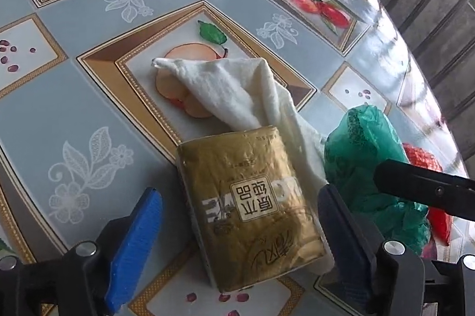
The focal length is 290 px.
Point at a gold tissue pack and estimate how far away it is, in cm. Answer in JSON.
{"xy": [253, 211], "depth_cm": 12.4}
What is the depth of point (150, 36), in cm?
20.4
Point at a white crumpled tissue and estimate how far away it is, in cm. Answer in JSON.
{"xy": [234, 91], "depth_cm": 17.6}
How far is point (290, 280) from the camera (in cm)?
13.8
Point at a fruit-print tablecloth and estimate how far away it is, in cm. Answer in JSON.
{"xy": [58, 105], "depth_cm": 14.7}
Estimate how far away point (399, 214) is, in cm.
13.2
